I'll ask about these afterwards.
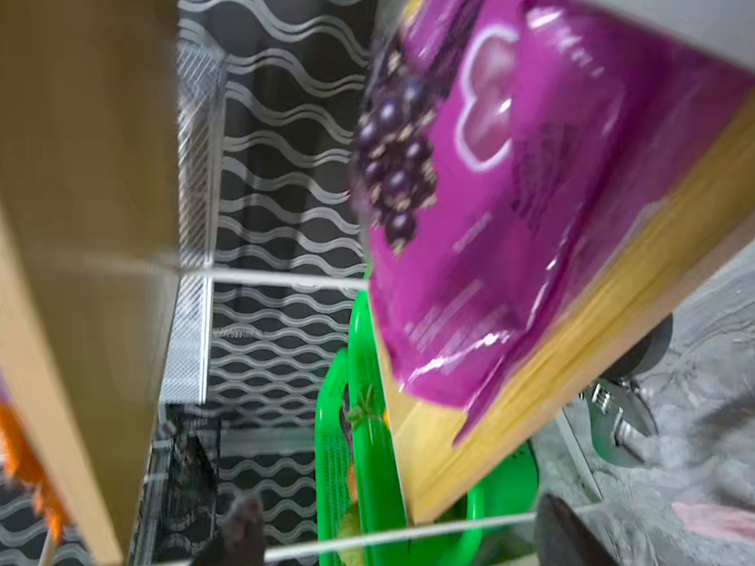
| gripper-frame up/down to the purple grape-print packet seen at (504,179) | Up 0.055m. |
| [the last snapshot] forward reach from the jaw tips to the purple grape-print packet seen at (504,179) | 0.072m. |
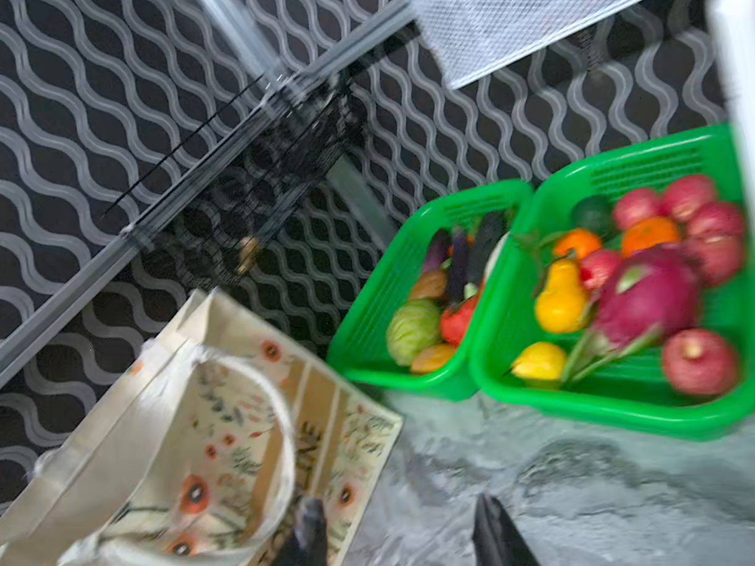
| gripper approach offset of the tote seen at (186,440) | 0.215m. |
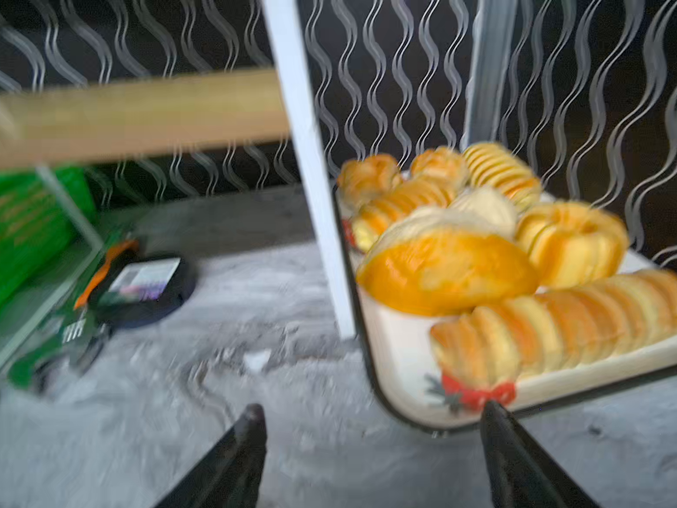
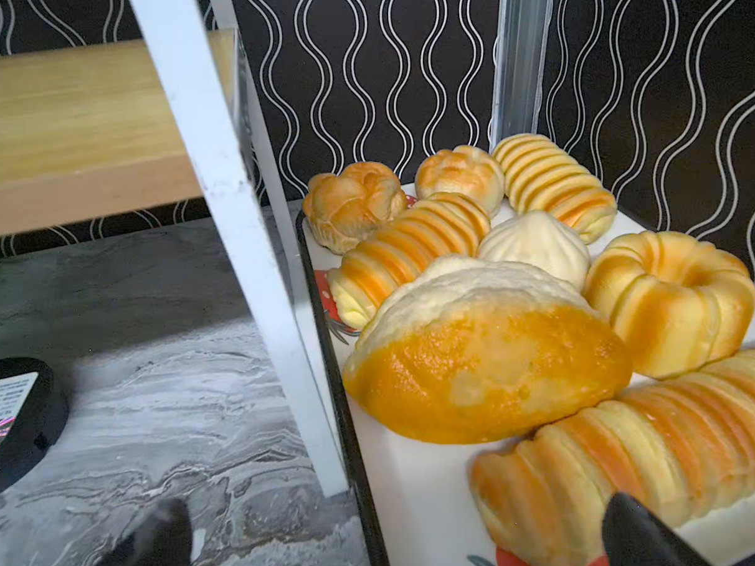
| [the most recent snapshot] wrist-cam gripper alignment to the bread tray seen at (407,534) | Right 0.005m; down 0.085m. |
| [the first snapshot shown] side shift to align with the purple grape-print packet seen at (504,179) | Right 0.035m. |
